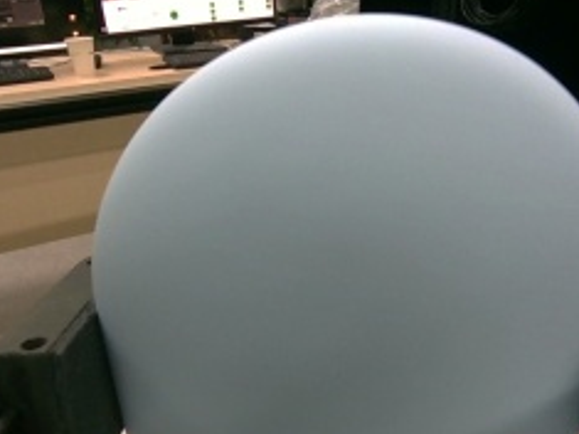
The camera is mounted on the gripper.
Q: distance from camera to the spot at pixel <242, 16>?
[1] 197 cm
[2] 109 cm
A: [1]
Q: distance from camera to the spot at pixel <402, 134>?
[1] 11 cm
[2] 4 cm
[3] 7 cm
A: [3]
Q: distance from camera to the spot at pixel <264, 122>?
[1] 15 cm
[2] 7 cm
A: [2]
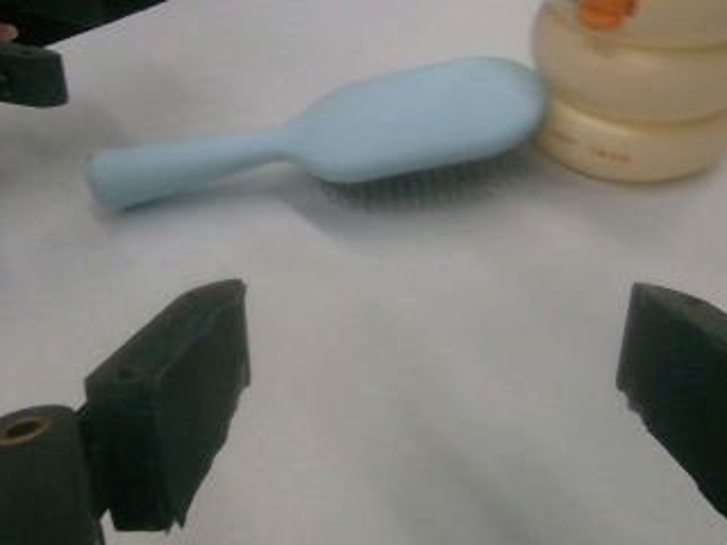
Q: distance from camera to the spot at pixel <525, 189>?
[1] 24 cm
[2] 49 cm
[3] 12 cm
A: [1]
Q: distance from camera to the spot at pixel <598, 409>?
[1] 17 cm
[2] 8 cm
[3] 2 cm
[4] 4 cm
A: [1]
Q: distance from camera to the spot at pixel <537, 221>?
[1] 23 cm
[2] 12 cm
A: [1]
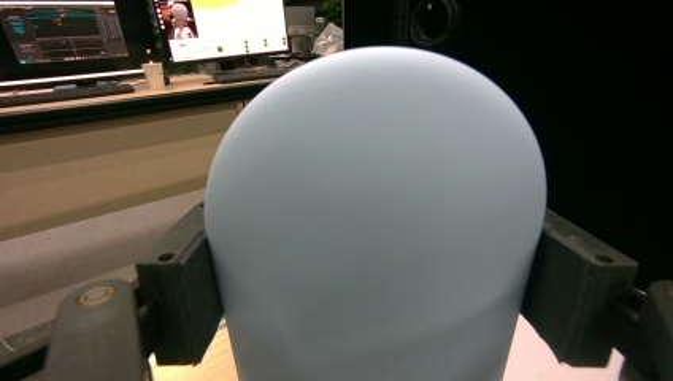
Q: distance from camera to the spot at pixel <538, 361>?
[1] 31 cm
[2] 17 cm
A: [1]
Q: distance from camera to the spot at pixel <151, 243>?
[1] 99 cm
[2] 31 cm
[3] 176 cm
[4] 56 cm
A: [3]
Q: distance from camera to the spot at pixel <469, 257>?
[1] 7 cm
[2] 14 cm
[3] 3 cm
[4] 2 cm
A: [1]
